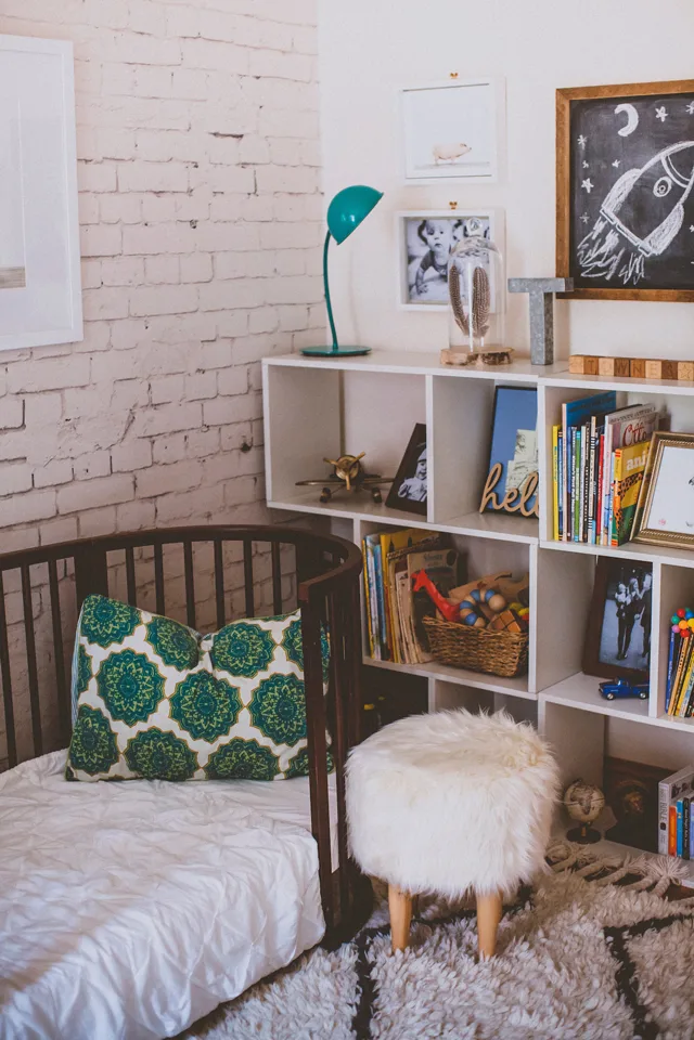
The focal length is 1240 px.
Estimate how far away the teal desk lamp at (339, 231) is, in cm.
279.9
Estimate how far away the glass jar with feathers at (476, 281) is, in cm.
278.3
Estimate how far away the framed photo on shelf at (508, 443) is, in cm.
282.6
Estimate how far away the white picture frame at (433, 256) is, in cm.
298.6
